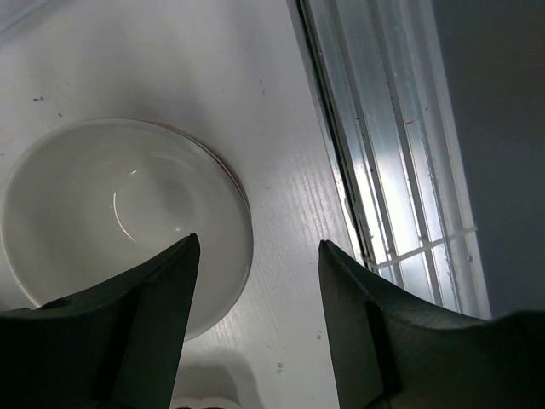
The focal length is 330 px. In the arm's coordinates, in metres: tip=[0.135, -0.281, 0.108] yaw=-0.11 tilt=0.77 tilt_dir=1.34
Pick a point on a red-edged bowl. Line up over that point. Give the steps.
Red-edged bowl: at (120, 196)
Where the gripper would land: (255, 238)
Offset right in the image ≈ -0.091 m
Offset up in the image ≈ 0.014 m
Image right, in the arm's axes = (cos(yaw), sin(yaw)) = (cos(-0.11), sin(-0.11)) = (0.994, -0.110)
Image up, in the arm's axes = (-sin(yaw), cos(yaw)) = (0.110, 0.994)
Move = offset right · image right + offset up · image up = -0.091 · (0.994, -0.110) + 0.014 · (0.110, 0.994) = (-0.089, 0.024) m
New position = tip + move = (0.135, -0.281) + (-0.089, 0.024) = (0.046, -0.257) m
Length of the move = √((-0.089)² + 0.024²) = 0.092 m
Already lined up (within 0.02 m)? 0.092 ≥ 0.02, so no
